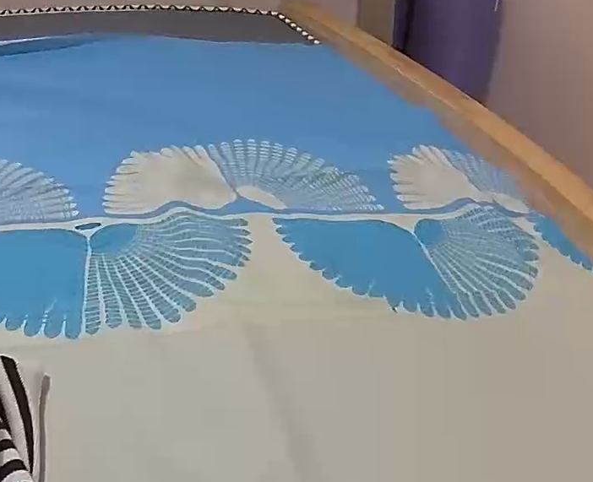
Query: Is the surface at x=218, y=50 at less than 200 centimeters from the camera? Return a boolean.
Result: True
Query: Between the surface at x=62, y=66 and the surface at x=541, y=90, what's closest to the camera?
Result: surface at x=62, y=66
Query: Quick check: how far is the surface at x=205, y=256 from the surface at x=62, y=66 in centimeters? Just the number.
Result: 57.6
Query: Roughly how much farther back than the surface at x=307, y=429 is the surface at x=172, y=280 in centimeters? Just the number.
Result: 10.4
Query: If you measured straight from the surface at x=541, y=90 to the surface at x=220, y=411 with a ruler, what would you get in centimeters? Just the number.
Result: 102.3
